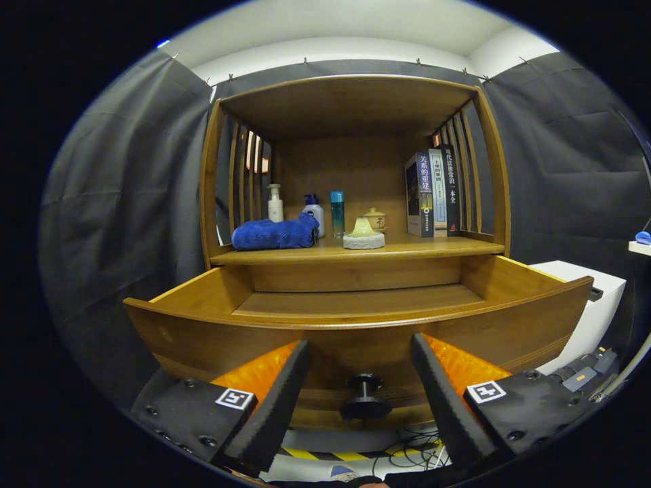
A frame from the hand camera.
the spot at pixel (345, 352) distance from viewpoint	14.2 cm
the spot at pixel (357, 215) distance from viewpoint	70.7 cm
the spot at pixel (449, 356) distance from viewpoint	9.9 cm
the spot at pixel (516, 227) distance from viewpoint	87.7 cm
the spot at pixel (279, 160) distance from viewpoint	73.4 cm
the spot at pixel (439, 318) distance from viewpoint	13.2 cm
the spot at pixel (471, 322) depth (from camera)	12.8 cm
